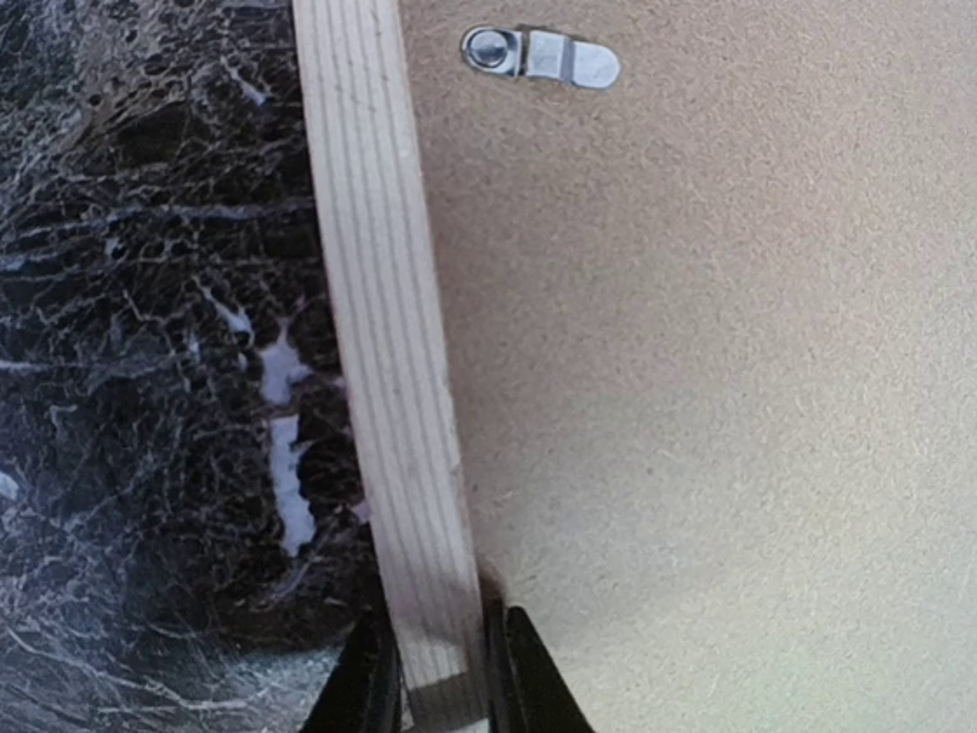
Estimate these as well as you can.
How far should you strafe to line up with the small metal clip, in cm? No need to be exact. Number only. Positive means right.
1
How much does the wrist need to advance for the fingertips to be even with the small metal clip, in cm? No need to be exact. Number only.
5
